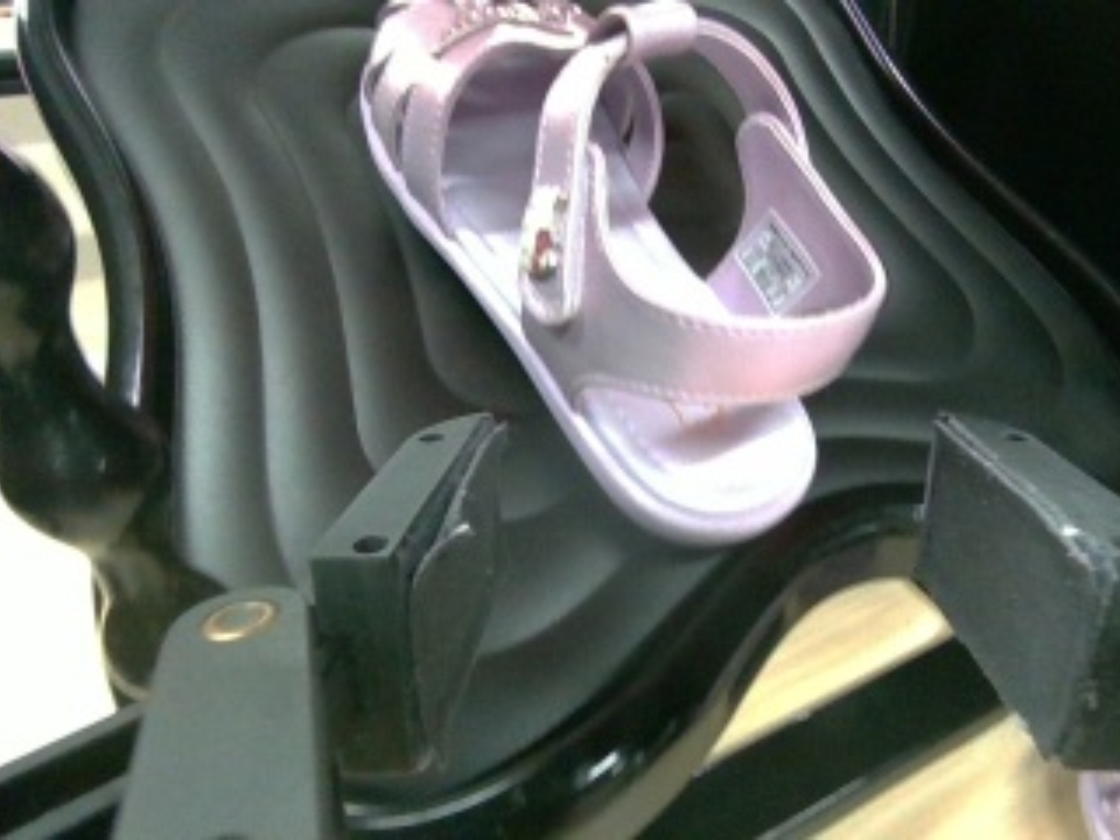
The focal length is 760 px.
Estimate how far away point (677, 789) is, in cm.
13.8
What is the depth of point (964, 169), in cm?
26.5
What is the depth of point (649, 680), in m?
0.138
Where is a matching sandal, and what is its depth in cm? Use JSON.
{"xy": [673, 358], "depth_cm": 13.1}
